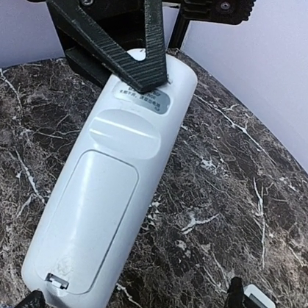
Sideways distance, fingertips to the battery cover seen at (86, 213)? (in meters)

Left by 0.020 meters

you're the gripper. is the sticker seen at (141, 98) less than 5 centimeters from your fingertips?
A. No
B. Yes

A.

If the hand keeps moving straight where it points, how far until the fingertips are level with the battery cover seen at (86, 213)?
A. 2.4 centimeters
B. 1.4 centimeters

A.

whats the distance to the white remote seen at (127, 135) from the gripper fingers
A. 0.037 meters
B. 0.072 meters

B.

